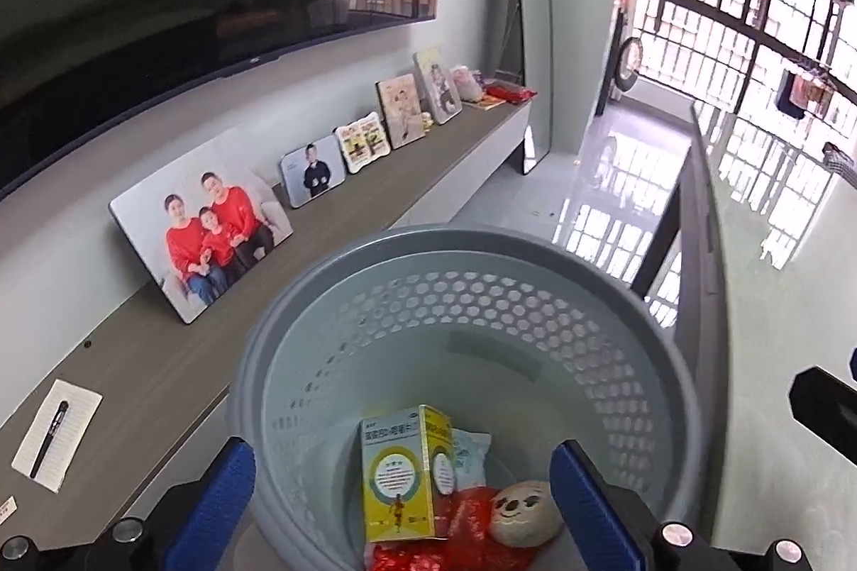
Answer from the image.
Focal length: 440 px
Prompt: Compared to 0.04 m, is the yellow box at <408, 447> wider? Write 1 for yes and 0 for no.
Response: 1

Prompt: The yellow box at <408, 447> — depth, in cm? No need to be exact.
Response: 36 cm, roughly.

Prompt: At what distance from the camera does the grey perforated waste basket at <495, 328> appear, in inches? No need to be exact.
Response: The grey perforated waste basket at <495, 328> sits about 14 in away.

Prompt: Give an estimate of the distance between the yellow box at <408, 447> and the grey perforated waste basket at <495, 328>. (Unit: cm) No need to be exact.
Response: It's about 12 cm.

